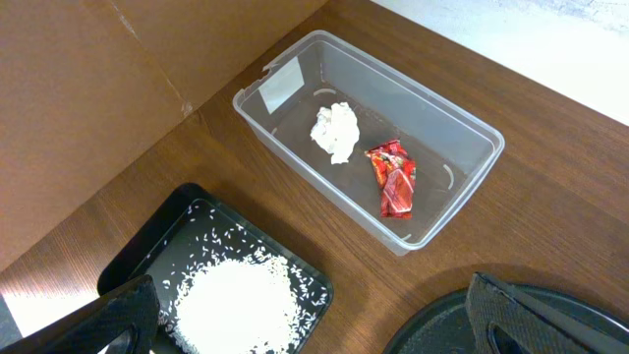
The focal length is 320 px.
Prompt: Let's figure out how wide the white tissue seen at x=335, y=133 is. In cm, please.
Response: 6.9 cm

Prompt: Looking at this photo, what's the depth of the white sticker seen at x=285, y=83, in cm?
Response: 50.7 cm

